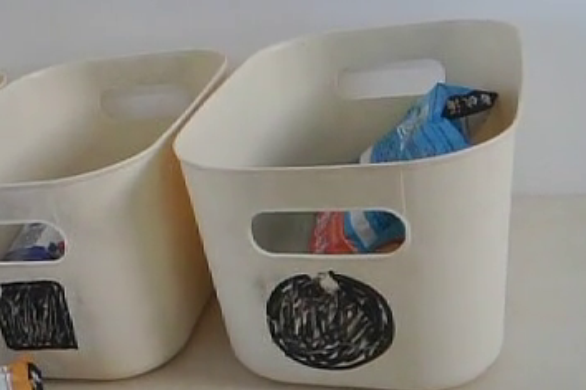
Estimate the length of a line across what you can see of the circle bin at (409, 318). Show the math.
Actual size ≈ 15.9 cm
Opposite edges: (194, 206), (509, 206)
Size in pixels = 509 - 194 = 315 px
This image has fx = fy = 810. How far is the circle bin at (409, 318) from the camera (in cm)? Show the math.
Depth = focal length × actual size / size in pixels = 810 × 15.9 / 315 = 40.9 cm
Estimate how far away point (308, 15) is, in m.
0.607
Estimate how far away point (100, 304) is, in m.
0.478
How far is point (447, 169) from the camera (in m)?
0.371
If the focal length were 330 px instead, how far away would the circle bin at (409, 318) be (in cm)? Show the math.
Depth = focal length × actual size / size in pixels = 330 × 15.9 / 315 = 16.7 cm
